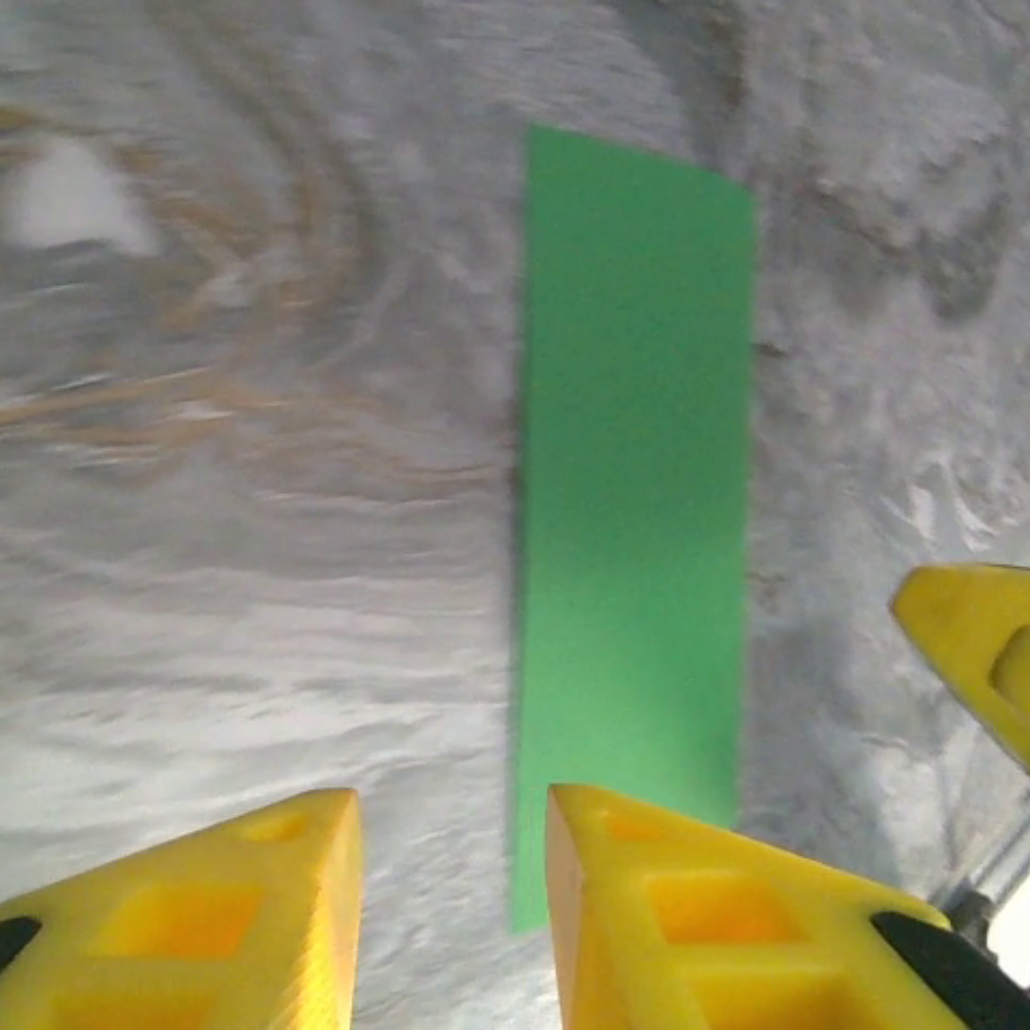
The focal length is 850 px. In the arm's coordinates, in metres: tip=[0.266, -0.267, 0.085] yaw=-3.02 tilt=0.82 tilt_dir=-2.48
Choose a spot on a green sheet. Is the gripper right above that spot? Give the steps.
Green sheet: pixel (638, 237)
Spot straight below the gripper: (172, 698)
Error right in the picture ≈ 0.128 m
Error up in the picture ≈ 0.099 m
Picture right, in the arm's axes = (cos(yaw), sin(yaw)) = (cos(-3.02), sin(-3.02)) = (-0.993, -0.121)
Picture up, in the arm's axes = (-sin(yaw), cos(yaw)) = (0.121, -0.993)
Move = error right × picture right + error up × picture up = 0.128 × (-0.993, -0.121) + 0.099 × (0.121, -0.993) = (-0.115, -0.114) m
New position = tip + move = (0.266, -0.267) + (-0.115, -0.114) = (0.151, -0.381) m
Length of the move = √((-0.115)² + (-0.114)²) = 0.162 m
Lined up (within 0.02 m)? 0.162 ≥ 0.02, so no
